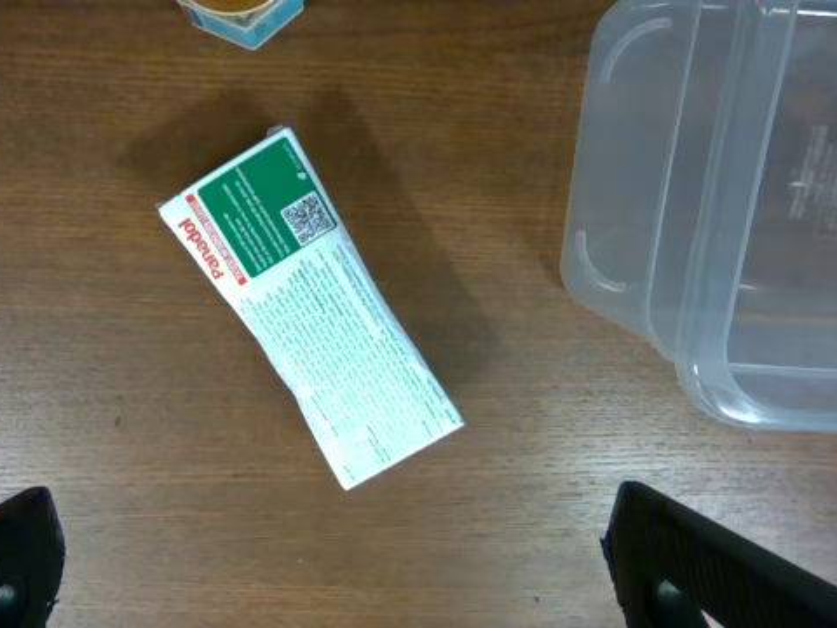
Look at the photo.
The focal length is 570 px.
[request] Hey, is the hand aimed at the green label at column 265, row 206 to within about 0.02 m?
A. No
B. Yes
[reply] A. No
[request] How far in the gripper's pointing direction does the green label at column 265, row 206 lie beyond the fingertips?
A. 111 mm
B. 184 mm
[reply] A. 111 mm
